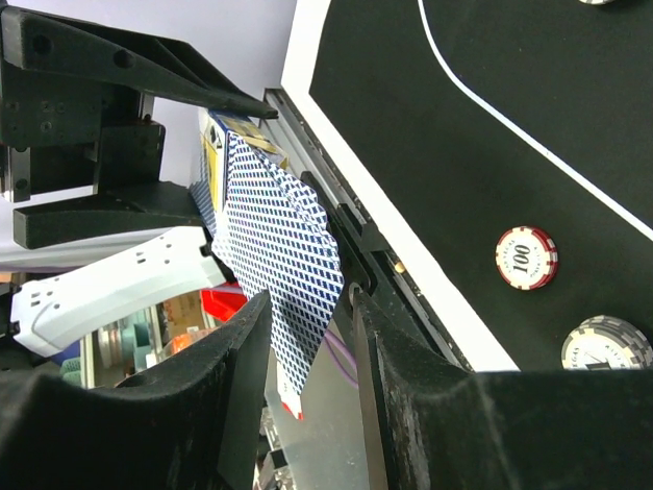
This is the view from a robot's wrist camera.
**Question:** What's the camera's distance to pixel <350, 88>?
A: 28.1cm
B: 43.3cm
C: 18.3cm
**Answer:** B

**Question:** what is distance of pixel <60, 31> to the camera
A: 16.1cm
B: 26.2cm
**Answer:** A

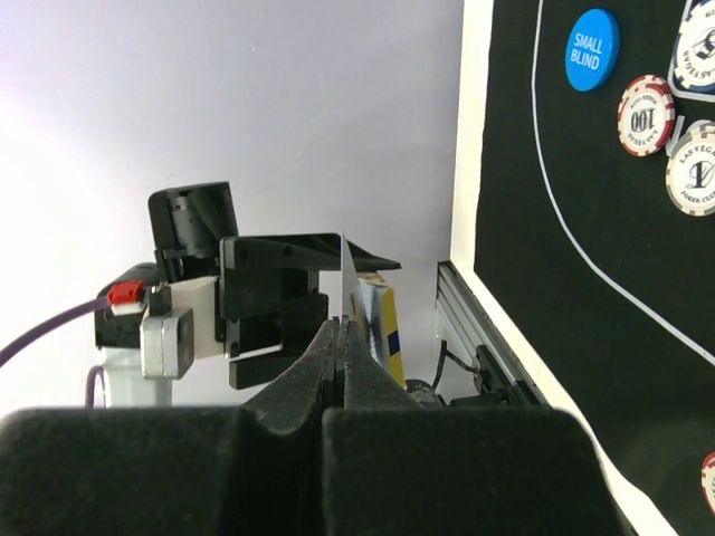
**Question:** What's the camera's distance to pixel <112, 92>?
A: 36.2cm
B: 24.3cm
C: 53.8cm
**Answer:** C

**Question:** what is distance of pixel <543, 49> to the camera
A: 276.2cm
B: 139.6cm
C: 70.6cm
D: 35.7cm
**Answer:** D

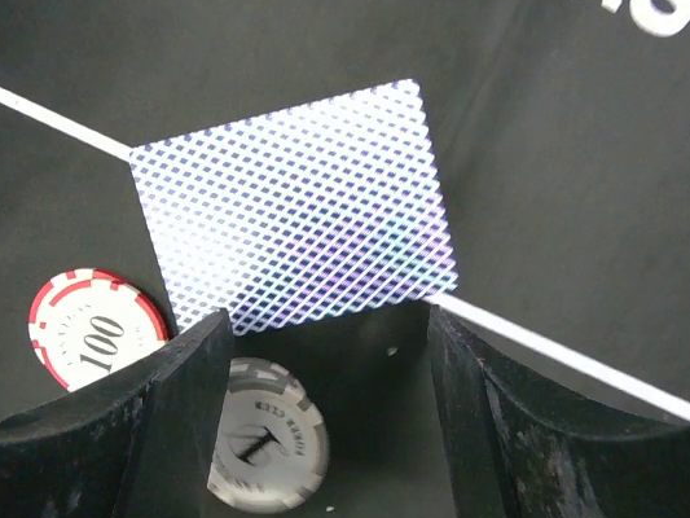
**Question:** What's the camera's distance to pixel <359, 337>?
A: 31.8cm
B: 16.0cm
**Answer:** B

**Question:** what is distance of pixel <389, 290> to the camera
A: 31.8cm
B: 15.7cm
**Answer:** B

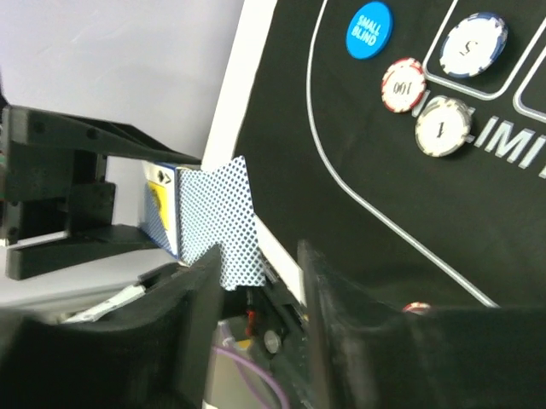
**Question:** What's the camera's distance to pixel <380, 273>?
A: 61.8cm
B: 32.1cm
**Answer:** B

**Question:** what is distance of pixel <168, 33> to the camera
A: 33.5cm
B: 51.5cm
**Answer:** B

